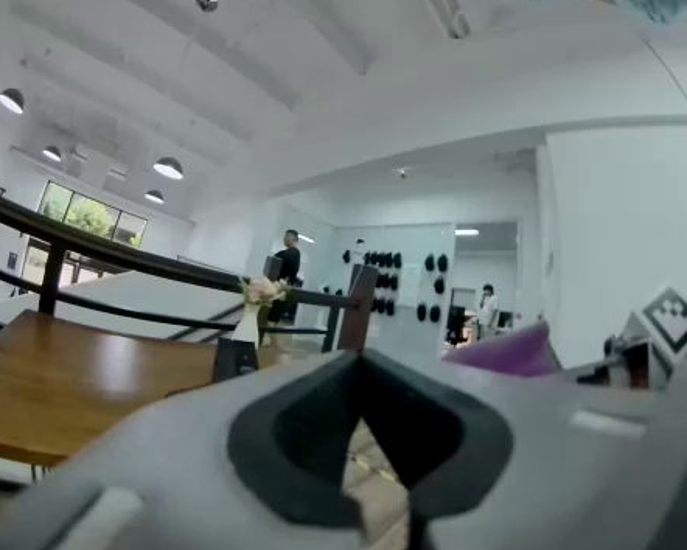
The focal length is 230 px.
farther item, the spot at [261, 73] vs the spot at [373, 208] = spot at [373, 208]
the spot at [232, 208] distance from viewpoint (m) = 4.57
nearer the camera, the spot at [185, 280] or the spot at [412, 72] = spot at [185, 280]
camera-to-spot at [390, 238] distance (m) = 4.60
the spot at [457, 299] depth estimate (m) = 4.73
the spot at [185, 280]–the spot at [261, 73] distance (m) = 3.94
